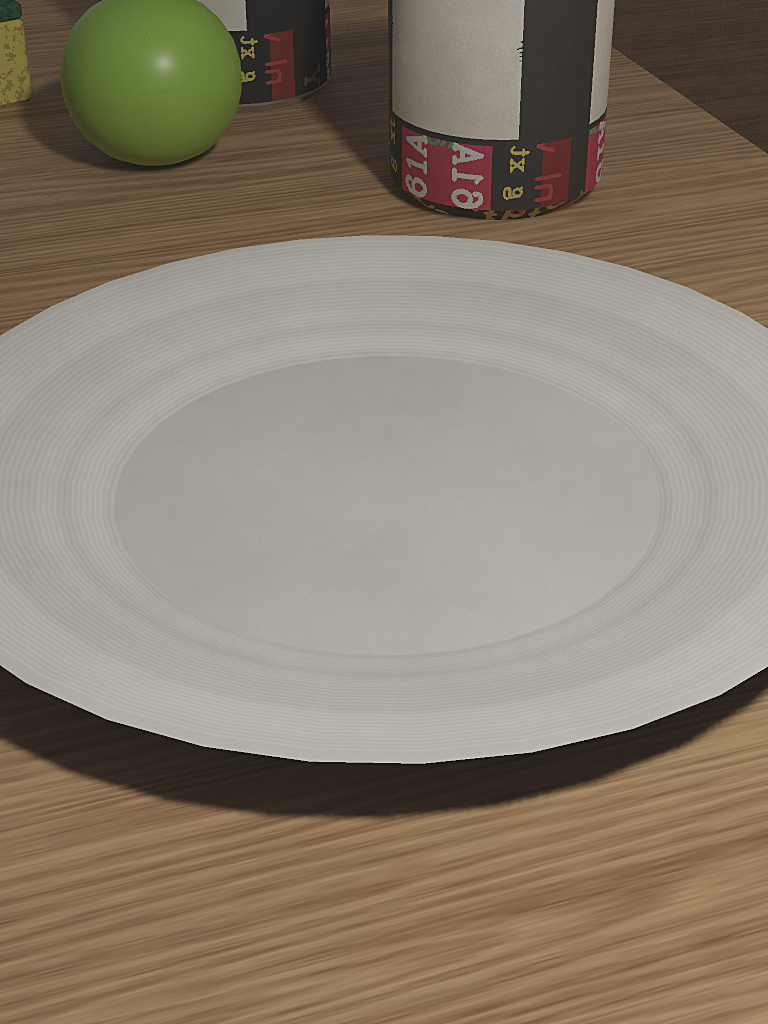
For pixel (243, 110) versus the plate near (384, 499), the deeper object is pixel (243, 110).
For pixel (671, 606) versus pixel (109, 11), the deeper object is pixel (109, 11).
The depth of pixel (306, 807) is 31.0 cm.
